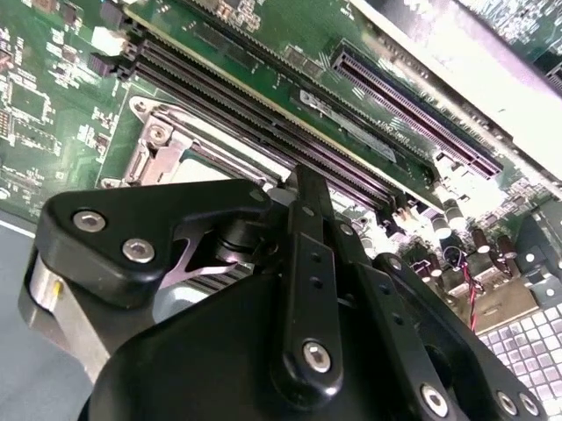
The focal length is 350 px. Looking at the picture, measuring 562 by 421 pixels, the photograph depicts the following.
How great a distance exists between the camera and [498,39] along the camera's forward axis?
2.54 inches

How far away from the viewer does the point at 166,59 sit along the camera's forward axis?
0.448 feet

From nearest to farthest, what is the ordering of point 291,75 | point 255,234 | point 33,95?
1. point 255,234
2. point 291,75
3. point 33,95

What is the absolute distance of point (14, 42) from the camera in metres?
0.141

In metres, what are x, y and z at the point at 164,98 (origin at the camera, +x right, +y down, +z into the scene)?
(-0.050, -0.048, 0.152)

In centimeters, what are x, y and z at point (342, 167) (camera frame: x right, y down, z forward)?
(3.0, -1.9, 16.4)

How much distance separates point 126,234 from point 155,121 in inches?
3.75

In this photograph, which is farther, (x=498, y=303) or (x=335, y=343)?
(x=498, y=303)

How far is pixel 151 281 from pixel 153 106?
0.352 feet

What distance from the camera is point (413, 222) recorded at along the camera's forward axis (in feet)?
0.537

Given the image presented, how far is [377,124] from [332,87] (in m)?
0.027

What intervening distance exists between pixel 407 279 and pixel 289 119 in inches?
3.29

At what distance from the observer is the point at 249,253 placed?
0.110 metres

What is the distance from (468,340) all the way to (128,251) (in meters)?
0.088

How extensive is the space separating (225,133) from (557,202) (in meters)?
0.163

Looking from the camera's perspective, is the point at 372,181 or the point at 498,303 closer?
the point at 372,181

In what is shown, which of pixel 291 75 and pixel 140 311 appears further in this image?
pixel 291 75

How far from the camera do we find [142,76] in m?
0.141

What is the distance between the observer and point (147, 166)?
17.1cm

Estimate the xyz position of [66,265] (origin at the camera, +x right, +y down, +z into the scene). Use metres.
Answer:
(-0.043, 0.011, 0.070)

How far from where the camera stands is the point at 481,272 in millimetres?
190

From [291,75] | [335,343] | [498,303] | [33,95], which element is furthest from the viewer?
[498,303]

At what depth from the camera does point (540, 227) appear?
0.564ft
